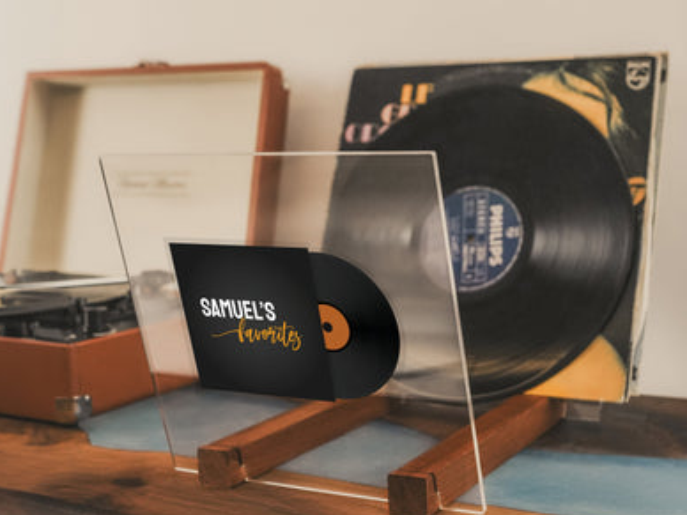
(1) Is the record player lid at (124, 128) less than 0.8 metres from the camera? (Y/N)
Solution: N
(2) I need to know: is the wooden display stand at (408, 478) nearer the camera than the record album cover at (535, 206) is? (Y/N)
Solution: Y
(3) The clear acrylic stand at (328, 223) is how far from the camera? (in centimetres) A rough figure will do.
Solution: The camera is 100 centimetres from the clear acrylic stand at (328, 223).
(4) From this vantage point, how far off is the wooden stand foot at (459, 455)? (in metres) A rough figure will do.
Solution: It's roughly 1.00 metres from the lens.
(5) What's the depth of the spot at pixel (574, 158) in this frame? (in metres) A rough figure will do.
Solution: I'd estimate 1.19 metres.
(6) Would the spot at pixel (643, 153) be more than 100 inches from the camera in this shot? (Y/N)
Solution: N
